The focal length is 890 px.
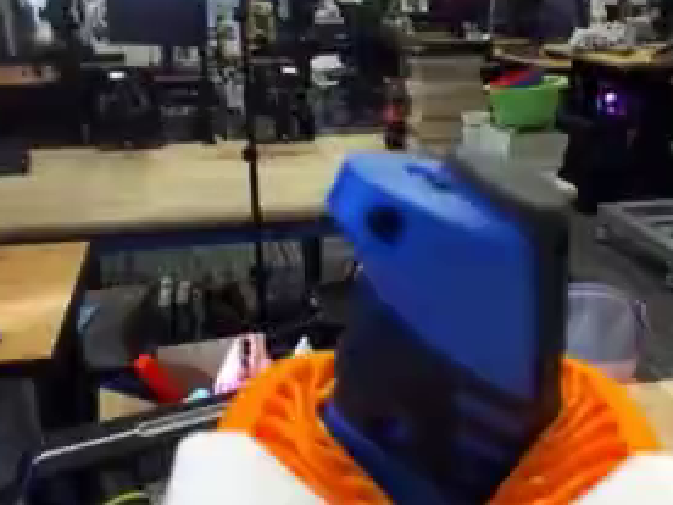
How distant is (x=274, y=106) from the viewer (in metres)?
3.198

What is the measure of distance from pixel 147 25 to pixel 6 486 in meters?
3.501

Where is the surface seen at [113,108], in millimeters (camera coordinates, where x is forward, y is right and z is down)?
(2892, -688, -446)

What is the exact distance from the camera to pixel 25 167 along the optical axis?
2438 millimetres

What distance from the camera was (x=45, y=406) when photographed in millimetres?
1271

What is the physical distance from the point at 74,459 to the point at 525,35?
479.3 centimetres

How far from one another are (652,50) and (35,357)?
3.013m

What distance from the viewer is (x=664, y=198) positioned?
364.5 centimetres

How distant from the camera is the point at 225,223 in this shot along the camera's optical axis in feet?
6.651

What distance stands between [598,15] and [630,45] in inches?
11.31

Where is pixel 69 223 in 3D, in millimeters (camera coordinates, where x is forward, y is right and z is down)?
(1940, -555, -59)

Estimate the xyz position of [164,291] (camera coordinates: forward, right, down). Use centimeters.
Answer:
(237.9, -44.3, 10.4)

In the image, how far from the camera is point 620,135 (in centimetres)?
366.4

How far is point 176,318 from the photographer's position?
7.731 ft

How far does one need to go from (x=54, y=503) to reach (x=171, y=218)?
1.749 m

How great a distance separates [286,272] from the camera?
2755 mm

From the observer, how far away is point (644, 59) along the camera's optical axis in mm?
3346

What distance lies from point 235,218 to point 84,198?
1.220 ft
